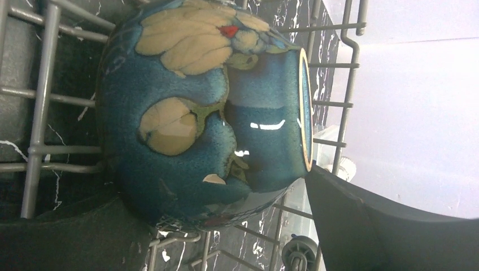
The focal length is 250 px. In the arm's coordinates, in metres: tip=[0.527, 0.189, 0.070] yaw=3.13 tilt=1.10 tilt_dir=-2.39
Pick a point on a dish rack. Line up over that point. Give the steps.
Dish rack: at (47, 96)
Where the gripper would land: (179, 156)
Error right in the image ≈ -0.075 m
Error up in the image ≈ 0.045 m
Image right, in the arm's axes = (cos(yaw), sin(yaw)) = (cos(3.13), sin(3.13)) = (-1.000, 0.012)
Image up, in the arm's axes = (-sin(yaw), cos(yaw)) = (-0.012, -1.000)
Move = error right × image right + error up × image up = -0.075 × (-1.000, 0.012) + 0.045 × (-0.012, -1.000) = (0.074, -0.046) m
Target = tip + move = (0.527, 0.189) + (0.074, -0.046) = (0.601, 0.143) m
Distance to move = √(0.074² + (-0.046)²) = 0.087 m
Lined up before moving (within 0.02 m)? 0.087 ≥ 0.02, so no
